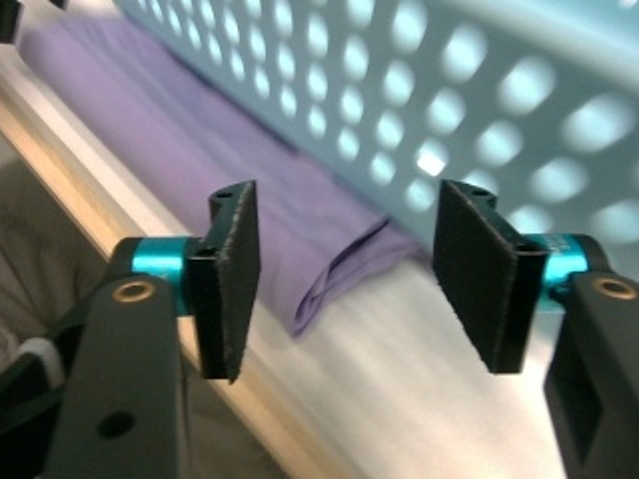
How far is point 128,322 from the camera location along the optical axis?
64 millimetres

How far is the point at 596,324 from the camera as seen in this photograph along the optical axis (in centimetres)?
6.2

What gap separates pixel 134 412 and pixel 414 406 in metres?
0.102

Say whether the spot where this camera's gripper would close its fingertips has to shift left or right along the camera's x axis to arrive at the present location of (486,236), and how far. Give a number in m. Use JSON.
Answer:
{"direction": "right", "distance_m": 0.024}

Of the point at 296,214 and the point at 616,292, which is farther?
the point at 296,214

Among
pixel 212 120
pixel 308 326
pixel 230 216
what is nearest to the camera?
pixel 230 216

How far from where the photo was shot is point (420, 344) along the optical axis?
145 mm

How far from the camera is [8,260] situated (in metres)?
0.313

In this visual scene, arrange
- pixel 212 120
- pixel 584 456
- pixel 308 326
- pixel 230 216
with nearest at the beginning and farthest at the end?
pixel 584 456, pixel 230 216, pixel 308 326, pixel 212 120

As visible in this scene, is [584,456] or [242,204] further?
[242,204]

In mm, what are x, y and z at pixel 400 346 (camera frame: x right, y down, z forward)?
(27, 36, 145)

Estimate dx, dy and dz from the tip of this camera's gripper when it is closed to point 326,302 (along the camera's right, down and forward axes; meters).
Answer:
(-0.005, 0.015, 0.039)

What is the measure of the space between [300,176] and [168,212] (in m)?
0.057

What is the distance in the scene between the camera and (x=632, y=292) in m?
0.070

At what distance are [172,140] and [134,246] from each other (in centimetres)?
11.3

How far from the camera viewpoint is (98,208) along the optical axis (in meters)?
0.182

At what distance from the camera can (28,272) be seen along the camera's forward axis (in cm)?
31.6

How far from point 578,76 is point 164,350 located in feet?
0.281

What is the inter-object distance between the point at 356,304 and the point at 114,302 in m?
0.097

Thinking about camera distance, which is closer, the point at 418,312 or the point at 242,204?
the point at 242,204

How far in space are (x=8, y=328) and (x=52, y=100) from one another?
160mm

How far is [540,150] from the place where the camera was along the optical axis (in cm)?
9.4

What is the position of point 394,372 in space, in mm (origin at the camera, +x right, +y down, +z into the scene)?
(24, 43, 140)

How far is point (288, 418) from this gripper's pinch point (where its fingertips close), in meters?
0.056

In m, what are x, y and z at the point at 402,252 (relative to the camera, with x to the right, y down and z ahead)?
(0.031, 0.005, 0.165)

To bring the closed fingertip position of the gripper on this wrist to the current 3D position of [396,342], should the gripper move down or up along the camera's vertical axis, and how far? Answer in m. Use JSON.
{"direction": "down", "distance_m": 0.028}

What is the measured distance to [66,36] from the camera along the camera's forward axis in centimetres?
21.5
